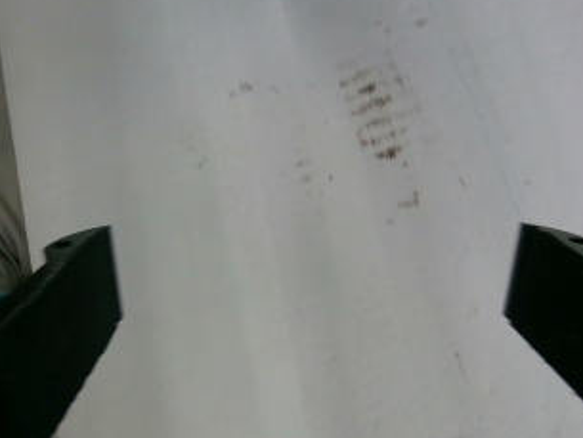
- Distance of the point at (x=165, y=385) relative to the point at (x=289, y=79) (cm)?
= 20.7
- What's the range from the camera to the point at (x=289, y=73) (cm)?
= 27.6
- Find the real distance, not the image one, between the point at (x=289, y=73) and the point at (x=381, y=308). (Unit: cm)
= 16.1
- Range to the point at (x=381, y=308) (cm)?
= 24.8
- Distance of the point at (x=88, y=324) from the lens (cm)?
= 8.4
- What's the z-distance of the point at (x=123, y=134) from the camera (cm)?
= 27.0
